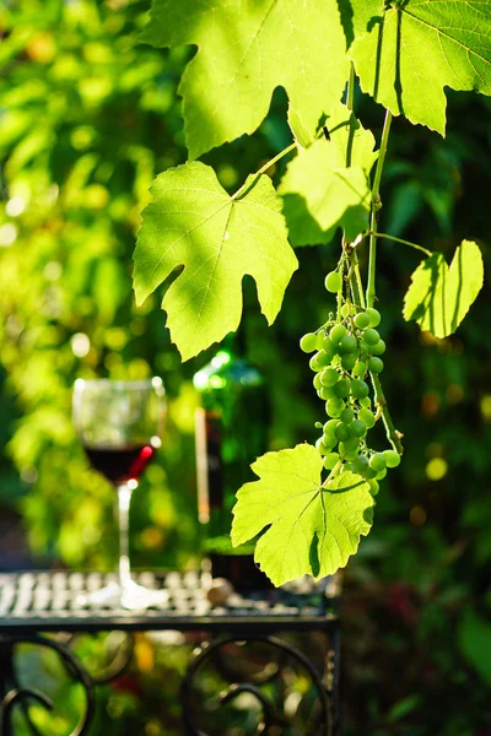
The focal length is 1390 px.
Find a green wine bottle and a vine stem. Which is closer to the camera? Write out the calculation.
Green wine bottle: pixel (230, 456), depth ~ 133.8 cm
Vine stem: pixel (371, 282), depth ~ 78.7 cm
Comparison: 78.7 < 133.8
Answer: vine stem
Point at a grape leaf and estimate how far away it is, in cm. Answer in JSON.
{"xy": [210, 253], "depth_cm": 77.5}
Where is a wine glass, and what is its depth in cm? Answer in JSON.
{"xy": [119, 461], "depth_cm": 132.3}
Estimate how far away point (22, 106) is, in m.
1.773
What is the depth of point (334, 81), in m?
0.711
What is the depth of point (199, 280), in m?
0.776
